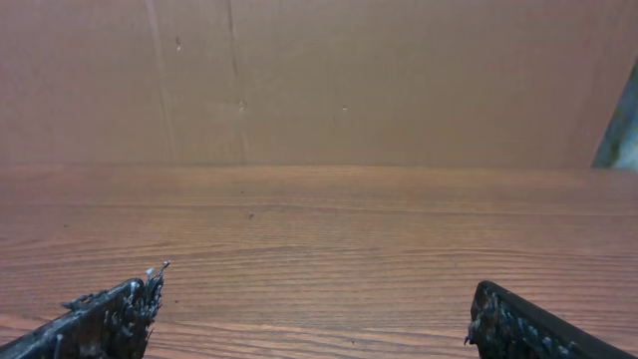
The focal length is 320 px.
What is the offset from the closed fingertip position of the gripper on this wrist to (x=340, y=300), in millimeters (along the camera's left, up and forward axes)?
(-25, -89, 230)

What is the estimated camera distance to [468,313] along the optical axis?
0.31 metres

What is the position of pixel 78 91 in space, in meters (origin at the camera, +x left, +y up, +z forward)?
(0.449, 0.164, 0.605)

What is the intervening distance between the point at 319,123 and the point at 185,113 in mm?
253

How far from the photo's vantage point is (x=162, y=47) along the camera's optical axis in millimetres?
563

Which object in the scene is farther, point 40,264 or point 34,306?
point 40,264

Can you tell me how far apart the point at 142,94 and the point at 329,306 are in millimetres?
523

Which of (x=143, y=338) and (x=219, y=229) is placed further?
(x=219, y=229)

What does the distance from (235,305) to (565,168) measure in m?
0.63

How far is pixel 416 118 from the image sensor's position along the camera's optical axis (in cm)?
58.8

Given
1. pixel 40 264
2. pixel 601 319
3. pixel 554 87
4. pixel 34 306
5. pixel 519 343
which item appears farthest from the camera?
pixel 554 87

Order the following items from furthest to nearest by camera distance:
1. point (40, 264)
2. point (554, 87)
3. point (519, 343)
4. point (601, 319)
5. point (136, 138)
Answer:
point (136, 138)
point (554, 87)
point (40, 264)
point (601, 319)
point (519, 343)

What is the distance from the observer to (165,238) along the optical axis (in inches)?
16.77

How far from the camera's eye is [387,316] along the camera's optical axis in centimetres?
30.6

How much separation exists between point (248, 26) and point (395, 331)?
502mm

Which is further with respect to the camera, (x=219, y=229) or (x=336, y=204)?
(x=336, y=204)

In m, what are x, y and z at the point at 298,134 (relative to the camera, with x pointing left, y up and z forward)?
(0.033, 0.083, 0.613)

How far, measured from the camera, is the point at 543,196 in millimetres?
504

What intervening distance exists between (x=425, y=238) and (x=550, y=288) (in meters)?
0.14

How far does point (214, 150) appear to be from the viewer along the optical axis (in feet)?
2.09

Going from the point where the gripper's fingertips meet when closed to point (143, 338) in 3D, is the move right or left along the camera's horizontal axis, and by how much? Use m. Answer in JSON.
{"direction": "left", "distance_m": 0.048}

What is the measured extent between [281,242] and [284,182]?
171 mm

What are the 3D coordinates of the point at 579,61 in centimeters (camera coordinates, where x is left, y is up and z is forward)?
(-44.0, 19.5, 53.5)

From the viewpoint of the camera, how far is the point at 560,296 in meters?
0.32

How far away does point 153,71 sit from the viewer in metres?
0.58

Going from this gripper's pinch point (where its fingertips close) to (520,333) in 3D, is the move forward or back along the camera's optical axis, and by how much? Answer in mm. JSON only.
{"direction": "back", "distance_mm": 20}

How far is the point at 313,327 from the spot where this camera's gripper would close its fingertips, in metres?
0.23
